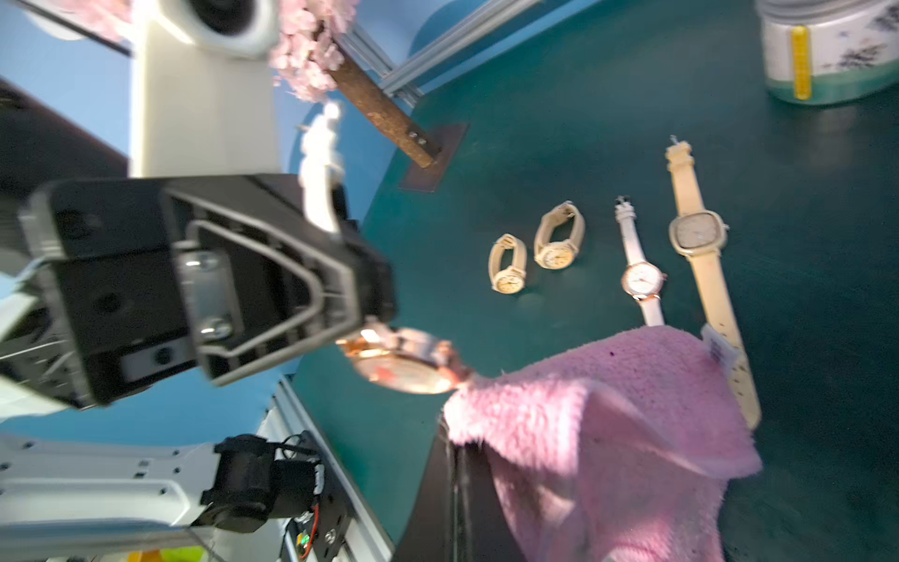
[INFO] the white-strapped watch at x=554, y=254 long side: 7.5 cm
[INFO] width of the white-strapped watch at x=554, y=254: 5.0 cm
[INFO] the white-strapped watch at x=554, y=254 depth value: 32.3 cm
